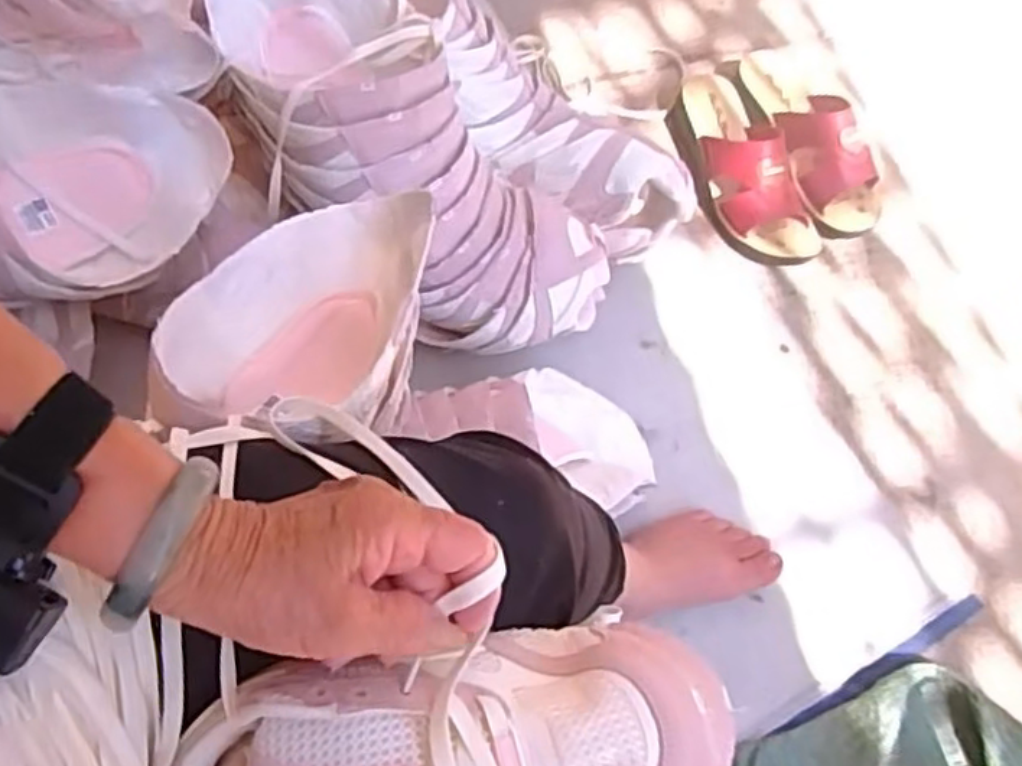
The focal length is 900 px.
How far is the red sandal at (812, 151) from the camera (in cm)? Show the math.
Endpoints: (760, 51), (869, 232)
True size ≈ 22.1 cm
Size in pixels = √((869 - 760)² + (232 - 51)²) = 211 px
Depth = focal length · true size / size in pixels = 900 · 22.1 / 211 = 94.3 cm
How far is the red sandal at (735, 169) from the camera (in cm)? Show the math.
Endpoints: (700, 70), (780, 266)
True size ≈ 21.6 cm
Size in pixels = √((780 - 700)² + (266 - 70)²) = 212 px
Depth = focal length · true size / size in pixels = 900 · 21.6 / 212 = 91.7 cm
